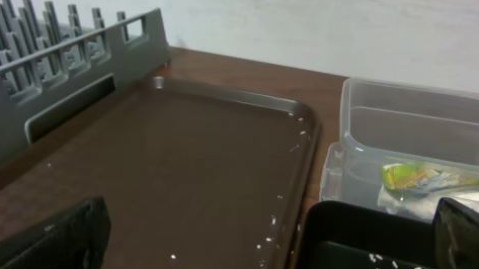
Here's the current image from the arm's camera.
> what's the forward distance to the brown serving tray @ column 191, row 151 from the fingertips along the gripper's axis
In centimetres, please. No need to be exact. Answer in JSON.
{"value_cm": 26}
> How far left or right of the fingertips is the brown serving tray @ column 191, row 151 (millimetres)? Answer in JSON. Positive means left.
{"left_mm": 90}
